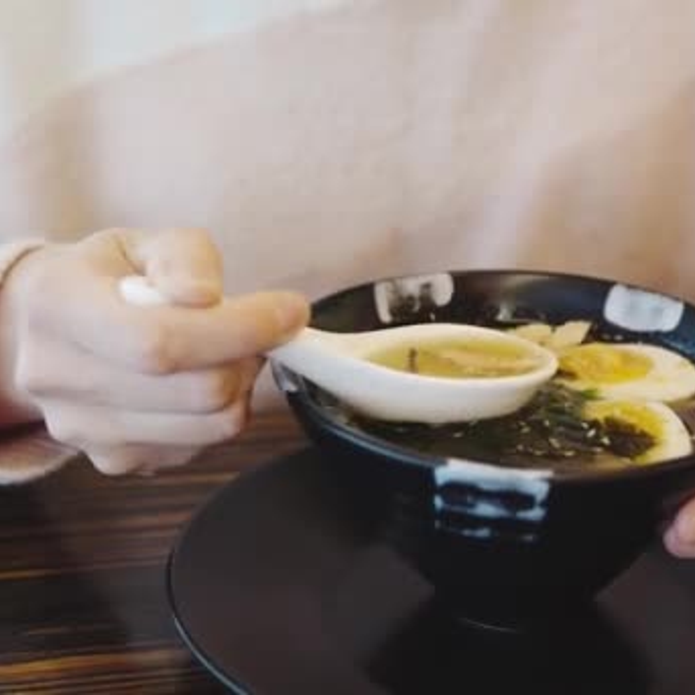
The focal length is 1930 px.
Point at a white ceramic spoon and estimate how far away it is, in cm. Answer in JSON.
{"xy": [391, 383], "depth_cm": 63.6}
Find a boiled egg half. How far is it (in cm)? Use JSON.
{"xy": [628, 372], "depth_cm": 70.1}
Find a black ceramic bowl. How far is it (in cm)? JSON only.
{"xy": [507, 507], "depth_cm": 59.7}
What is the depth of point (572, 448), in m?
0.644
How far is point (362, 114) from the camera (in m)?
0.891
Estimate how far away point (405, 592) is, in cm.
67.3
